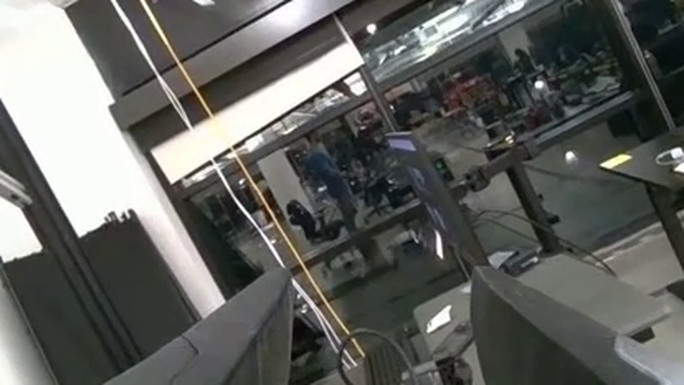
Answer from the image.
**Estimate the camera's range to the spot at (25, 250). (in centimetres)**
Approximately 304.5 centimetres.

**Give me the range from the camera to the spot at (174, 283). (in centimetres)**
333.1 centimetres from the camera.

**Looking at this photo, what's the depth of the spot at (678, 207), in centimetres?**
351.6 centimetres from the camera.

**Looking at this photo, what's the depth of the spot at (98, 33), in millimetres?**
Estimated at 3477 millimetres.

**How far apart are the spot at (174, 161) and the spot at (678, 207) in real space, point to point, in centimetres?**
Looks like 334.3 centimetres.

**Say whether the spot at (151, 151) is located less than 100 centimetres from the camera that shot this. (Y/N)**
N

